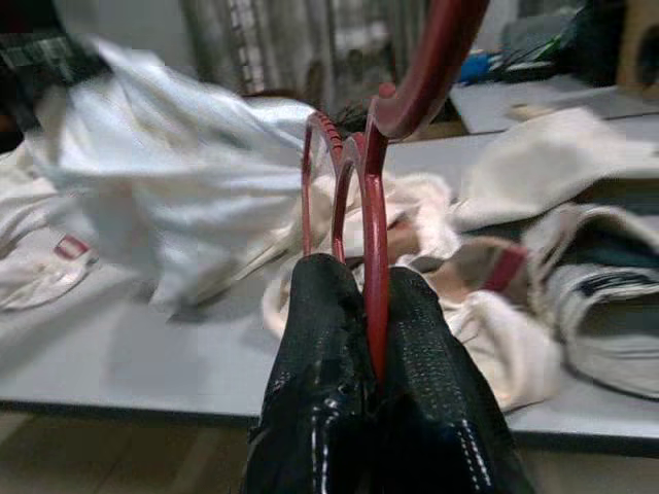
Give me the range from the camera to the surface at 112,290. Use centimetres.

47.7

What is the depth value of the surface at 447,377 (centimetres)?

5.9

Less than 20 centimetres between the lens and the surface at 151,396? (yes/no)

no

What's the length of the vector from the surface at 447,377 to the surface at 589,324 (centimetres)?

23.8

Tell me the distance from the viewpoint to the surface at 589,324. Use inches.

9.8

